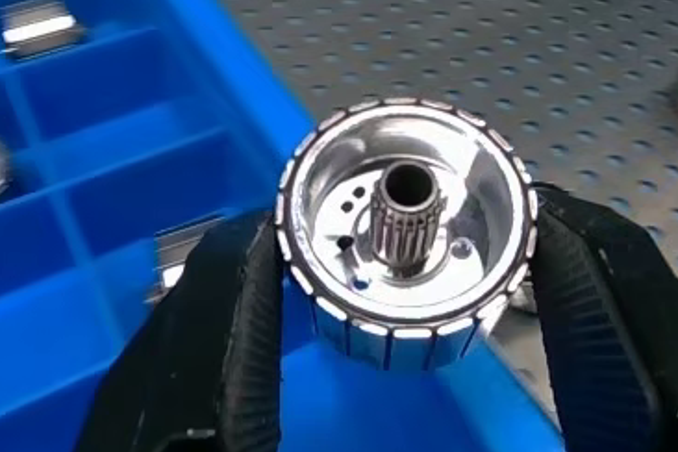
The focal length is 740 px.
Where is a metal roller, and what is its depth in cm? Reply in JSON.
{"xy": [408, 202], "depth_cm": 10.5}
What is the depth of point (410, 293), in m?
0.10
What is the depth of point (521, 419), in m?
0.13
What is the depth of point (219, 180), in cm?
22.6
